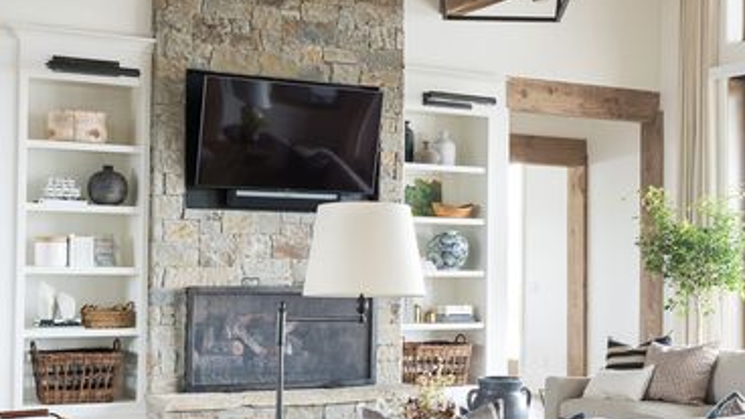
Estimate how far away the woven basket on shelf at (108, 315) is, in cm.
824.2
